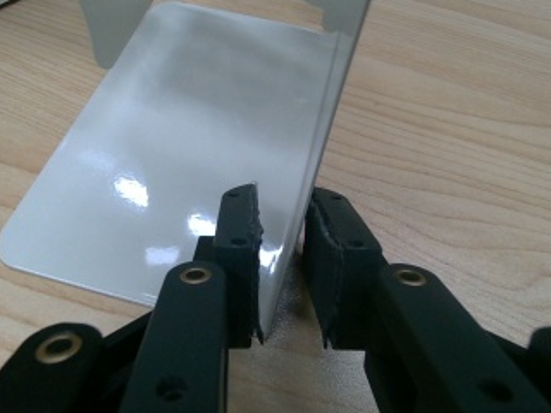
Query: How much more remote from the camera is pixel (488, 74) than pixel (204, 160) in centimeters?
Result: 4.8 centimetres
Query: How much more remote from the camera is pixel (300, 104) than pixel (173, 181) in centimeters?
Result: 2.7 centimetres
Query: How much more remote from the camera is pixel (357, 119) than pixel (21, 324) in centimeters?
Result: 4.8 centimetres
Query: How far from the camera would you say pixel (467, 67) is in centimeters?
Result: 16.5 centimetres
